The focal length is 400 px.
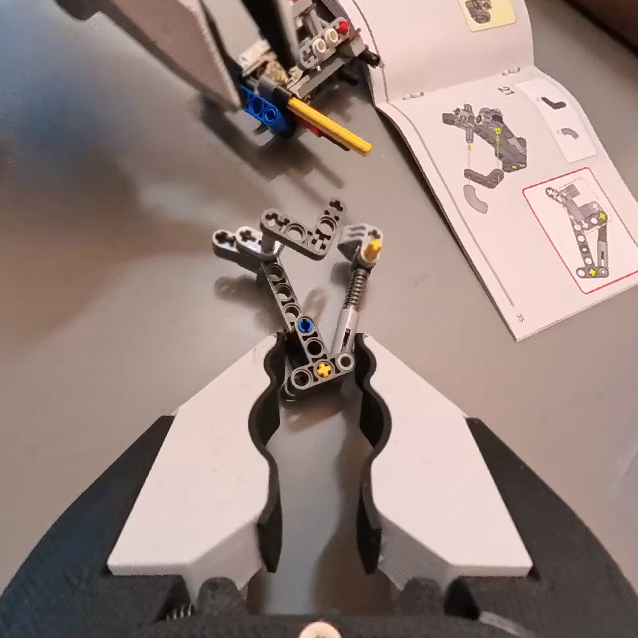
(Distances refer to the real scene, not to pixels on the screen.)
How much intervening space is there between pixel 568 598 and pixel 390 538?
0.027 meters

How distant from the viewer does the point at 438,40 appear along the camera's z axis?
223 millimetres

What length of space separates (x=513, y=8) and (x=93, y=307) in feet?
0.860

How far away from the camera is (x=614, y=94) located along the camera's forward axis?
24.5 cm

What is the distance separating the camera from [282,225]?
0.431ft

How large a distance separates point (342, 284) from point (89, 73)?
0.152 meters

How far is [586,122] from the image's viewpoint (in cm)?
22.5

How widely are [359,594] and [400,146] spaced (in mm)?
197

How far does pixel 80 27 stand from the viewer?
20.8cm

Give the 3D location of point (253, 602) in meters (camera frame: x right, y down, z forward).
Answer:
(-0.022, 0.093, 0.117)

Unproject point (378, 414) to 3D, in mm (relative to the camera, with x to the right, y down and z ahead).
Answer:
(15, 25, 97)

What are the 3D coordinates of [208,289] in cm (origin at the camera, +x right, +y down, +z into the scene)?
(-4.4, -1.0, 16.2)

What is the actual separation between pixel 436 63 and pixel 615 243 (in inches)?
5.02

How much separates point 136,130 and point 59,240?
0.062 meters

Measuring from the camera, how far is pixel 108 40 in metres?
0.207

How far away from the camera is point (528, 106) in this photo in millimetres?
222

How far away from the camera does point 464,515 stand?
66 mm

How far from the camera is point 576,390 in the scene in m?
0.165
